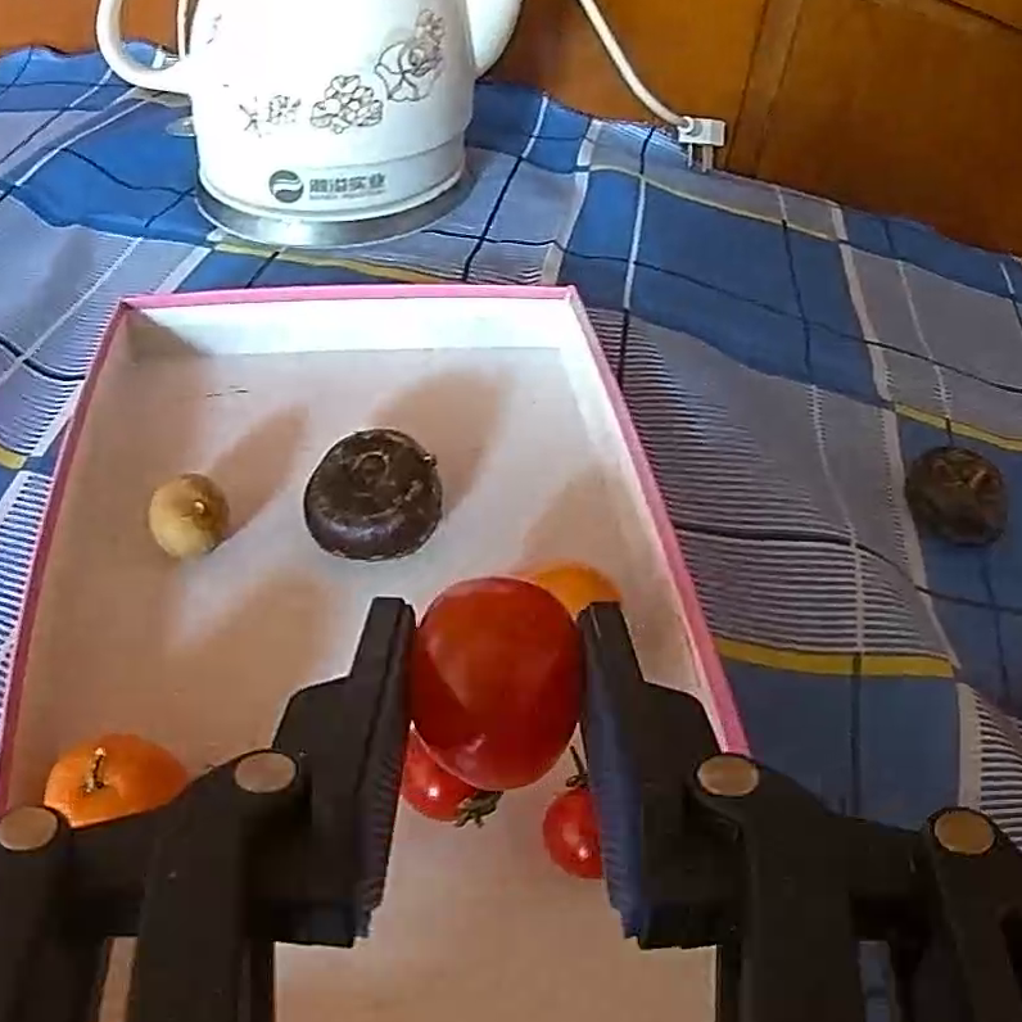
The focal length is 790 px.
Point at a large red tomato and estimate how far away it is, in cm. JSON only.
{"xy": [497, 677], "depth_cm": 10.8}
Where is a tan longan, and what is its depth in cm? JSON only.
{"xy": [188, 514], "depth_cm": 22.7}
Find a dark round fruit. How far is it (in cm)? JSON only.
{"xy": [371, 492], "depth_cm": 24.0}
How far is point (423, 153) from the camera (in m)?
0.377
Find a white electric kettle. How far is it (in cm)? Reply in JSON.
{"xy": [330, 86], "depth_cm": 32.9}
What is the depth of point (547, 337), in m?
0.327
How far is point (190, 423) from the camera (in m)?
0.284
